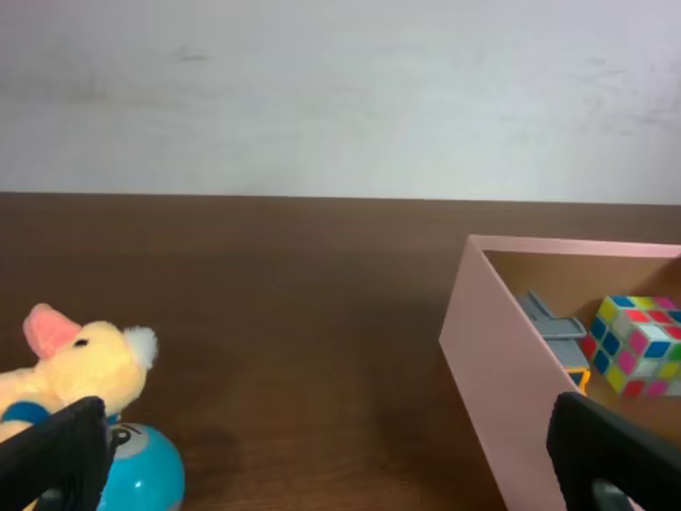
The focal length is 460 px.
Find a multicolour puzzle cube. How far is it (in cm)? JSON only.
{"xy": [647, 345], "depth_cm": 33.3}
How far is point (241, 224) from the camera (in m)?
0.55
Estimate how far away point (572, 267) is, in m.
0.36
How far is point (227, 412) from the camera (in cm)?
31.2
